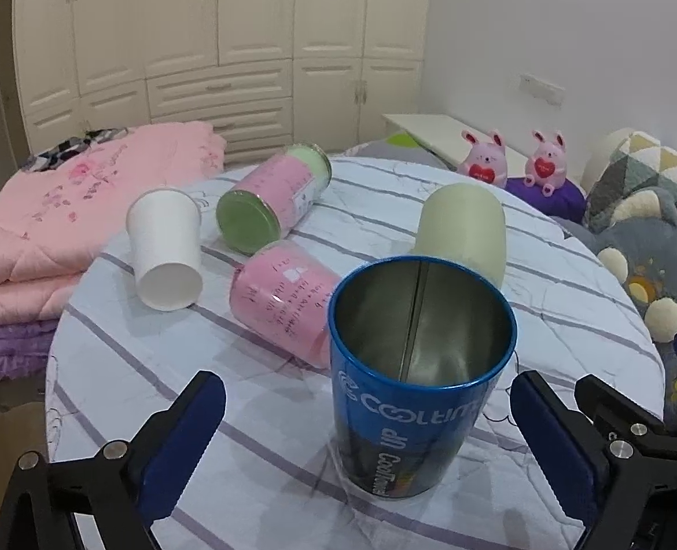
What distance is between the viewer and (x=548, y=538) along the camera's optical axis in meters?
0.12

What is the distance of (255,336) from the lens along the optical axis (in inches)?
9.63

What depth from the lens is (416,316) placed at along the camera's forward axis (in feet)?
0.49

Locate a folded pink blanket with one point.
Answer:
[44, 239]

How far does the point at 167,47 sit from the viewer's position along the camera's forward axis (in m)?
1.37

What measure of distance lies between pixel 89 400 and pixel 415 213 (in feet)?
1.16

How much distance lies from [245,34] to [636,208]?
180.1 cm

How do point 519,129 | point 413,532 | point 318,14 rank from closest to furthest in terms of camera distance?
point 413,532 < point 519,129 < point 318,14

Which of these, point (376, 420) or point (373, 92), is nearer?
point (376, 420)

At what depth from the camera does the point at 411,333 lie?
0.506 ft

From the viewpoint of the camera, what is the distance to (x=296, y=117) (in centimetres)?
183.0

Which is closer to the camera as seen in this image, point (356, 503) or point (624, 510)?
point (624, 510)

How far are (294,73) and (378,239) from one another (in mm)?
1711

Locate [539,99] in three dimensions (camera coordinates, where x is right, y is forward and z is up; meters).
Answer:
(0.783, 1.125, 0.702)

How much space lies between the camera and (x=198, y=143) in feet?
3.71

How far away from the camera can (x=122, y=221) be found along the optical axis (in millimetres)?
696

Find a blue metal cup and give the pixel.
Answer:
(408, 384)

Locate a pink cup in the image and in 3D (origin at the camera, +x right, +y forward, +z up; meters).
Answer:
(281, 303), at (-0.033, 0.205, -0.017)

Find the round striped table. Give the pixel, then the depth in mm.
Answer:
[269, 517], 146 mm

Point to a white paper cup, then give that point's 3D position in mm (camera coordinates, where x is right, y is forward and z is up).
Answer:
(165, 251), at (-125, 237, 17)

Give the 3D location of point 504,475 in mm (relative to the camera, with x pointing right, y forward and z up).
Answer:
(90, 161, -113)

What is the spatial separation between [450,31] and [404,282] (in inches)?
77.02
